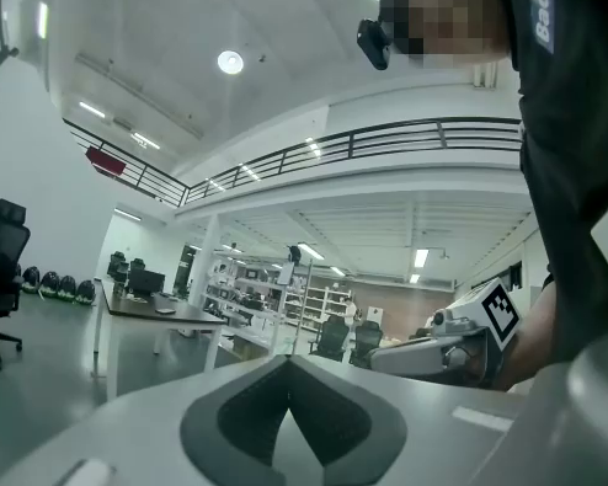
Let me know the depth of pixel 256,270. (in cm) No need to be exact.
Roughly 282 cm from the viewpoint.
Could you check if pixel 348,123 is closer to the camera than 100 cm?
No.
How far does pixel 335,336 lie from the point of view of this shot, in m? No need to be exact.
3.09 m or so.
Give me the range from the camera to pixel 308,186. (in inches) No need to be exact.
Roughly 100 in.
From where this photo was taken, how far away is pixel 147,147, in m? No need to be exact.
Around 4.17 m.
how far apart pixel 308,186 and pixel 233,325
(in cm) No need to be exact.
Best guess: 240 cm.
